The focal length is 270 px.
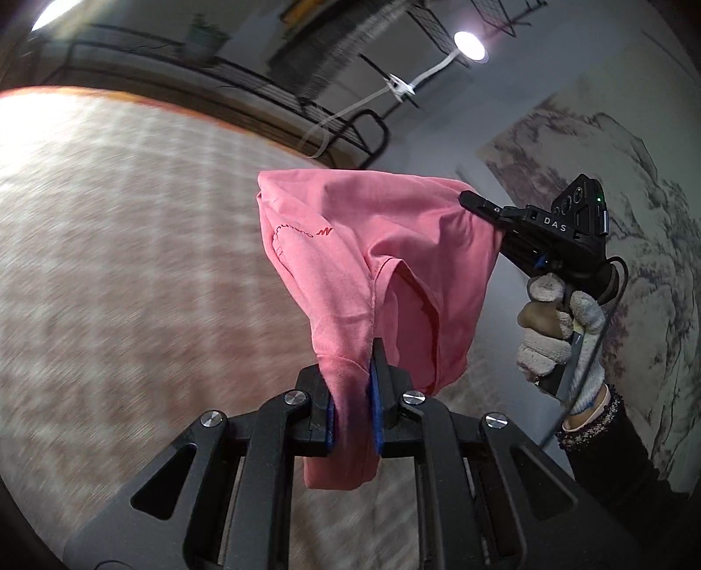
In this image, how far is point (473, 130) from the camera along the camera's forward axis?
1065 mm

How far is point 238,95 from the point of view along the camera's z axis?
36.64 inches

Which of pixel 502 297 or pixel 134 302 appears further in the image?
pixel 502 297

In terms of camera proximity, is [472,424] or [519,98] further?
[519,98]

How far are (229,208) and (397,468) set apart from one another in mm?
317

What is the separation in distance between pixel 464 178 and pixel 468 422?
4.198ft

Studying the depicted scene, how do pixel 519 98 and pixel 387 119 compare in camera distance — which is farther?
pixel 387 119

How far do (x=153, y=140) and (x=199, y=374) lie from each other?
0.250 metres

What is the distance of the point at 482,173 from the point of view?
106.5cm

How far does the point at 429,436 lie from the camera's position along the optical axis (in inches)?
2.28

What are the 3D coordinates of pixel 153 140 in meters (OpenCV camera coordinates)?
(-0.216, -0.153, 0.206)

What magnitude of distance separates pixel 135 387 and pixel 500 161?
133.8cm

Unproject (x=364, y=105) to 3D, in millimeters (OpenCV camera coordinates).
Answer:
(70, -916, 1202)

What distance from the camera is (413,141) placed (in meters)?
1.287

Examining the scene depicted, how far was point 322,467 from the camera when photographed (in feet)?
0.275

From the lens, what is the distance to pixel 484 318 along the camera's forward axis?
1088 millimetres

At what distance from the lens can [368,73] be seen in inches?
40.02
